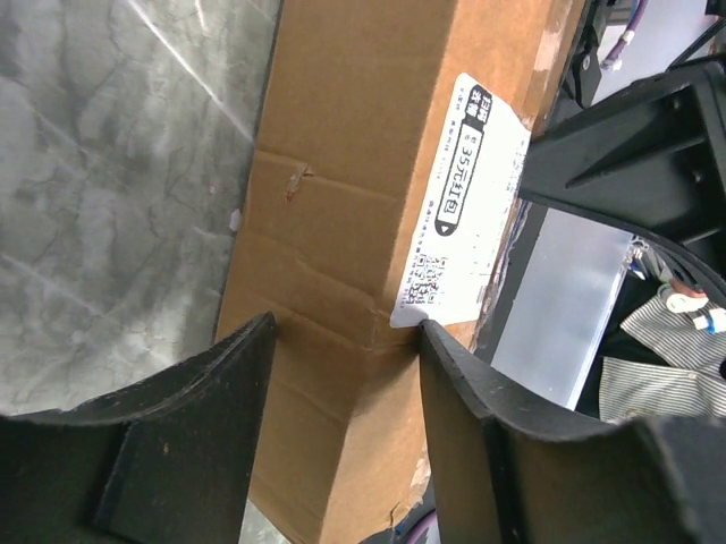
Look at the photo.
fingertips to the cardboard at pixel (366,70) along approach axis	4.4 centimeters
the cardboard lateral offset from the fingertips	0.7 centimeters to the right
